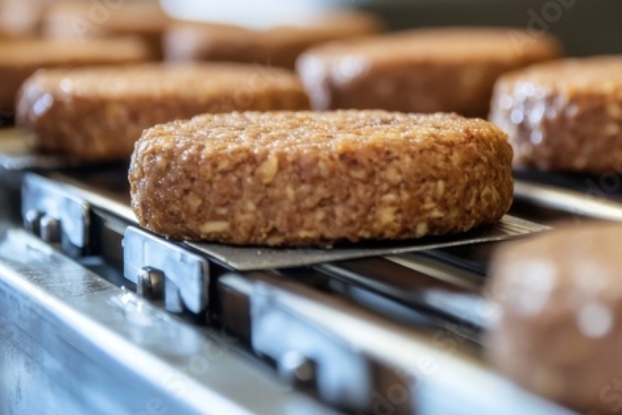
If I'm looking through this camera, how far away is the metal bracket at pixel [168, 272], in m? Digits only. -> 0.534
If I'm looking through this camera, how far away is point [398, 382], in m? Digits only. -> 0.442
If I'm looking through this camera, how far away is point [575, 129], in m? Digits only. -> 0.650
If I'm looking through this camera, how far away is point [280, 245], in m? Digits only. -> 0.547
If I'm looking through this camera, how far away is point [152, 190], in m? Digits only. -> 0.553
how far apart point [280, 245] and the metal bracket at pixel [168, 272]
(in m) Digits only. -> 0.030
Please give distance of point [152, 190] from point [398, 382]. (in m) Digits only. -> 0.135
